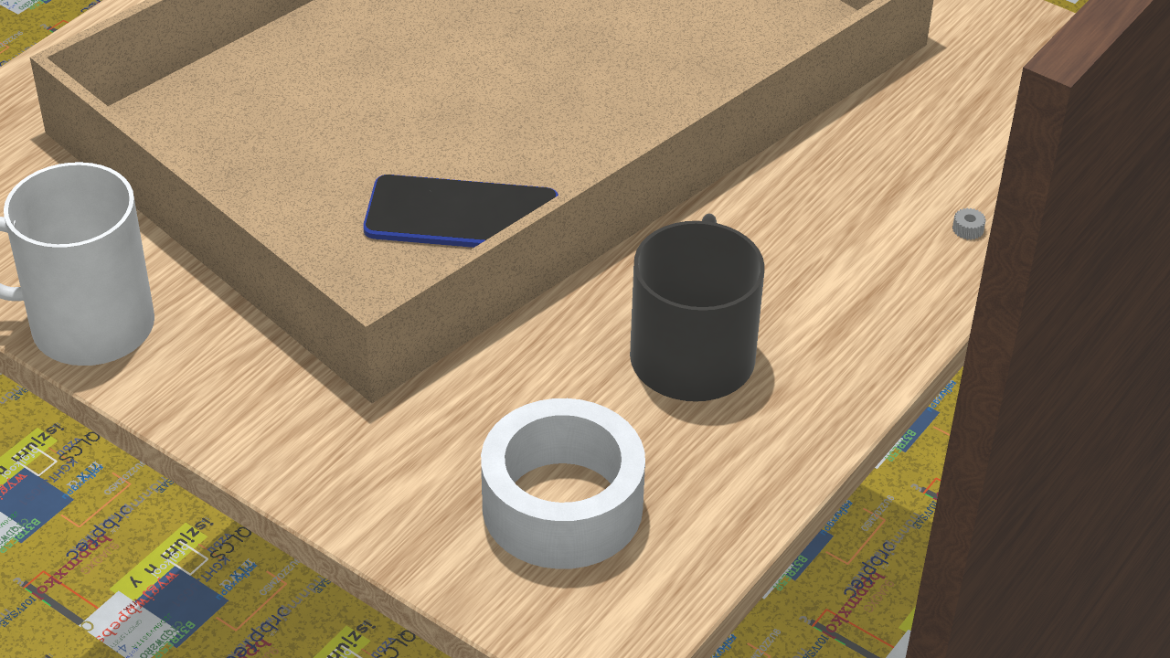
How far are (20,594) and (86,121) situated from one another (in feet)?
3.227

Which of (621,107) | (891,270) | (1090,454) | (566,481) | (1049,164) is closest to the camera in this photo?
(1049,164)

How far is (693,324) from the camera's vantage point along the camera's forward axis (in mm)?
1452

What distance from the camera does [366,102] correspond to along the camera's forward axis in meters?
1.728

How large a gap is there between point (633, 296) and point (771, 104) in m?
0.264

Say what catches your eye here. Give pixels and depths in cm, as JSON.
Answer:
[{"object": "phone", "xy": [447, 209], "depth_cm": 162.6}, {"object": "gear", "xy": [969, 223], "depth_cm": 162.3}]

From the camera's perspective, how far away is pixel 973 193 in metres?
1.666

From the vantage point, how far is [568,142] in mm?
1697

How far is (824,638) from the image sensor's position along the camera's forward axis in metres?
2.428

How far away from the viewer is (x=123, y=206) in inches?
59.46

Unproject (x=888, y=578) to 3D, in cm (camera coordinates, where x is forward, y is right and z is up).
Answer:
(249.0, 35.0, -28.8)

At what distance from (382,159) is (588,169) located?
16.0 centimetres

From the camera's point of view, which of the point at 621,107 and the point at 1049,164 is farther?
the point at 621,107

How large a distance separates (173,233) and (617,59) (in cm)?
40.1

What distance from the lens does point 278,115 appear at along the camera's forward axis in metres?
1.715

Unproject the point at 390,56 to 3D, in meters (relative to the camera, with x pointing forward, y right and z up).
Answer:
(1.772, -0.159, 0.224)

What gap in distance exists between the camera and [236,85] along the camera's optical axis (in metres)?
1.741

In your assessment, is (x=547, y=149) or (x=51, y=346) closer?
(x=51, y=346)
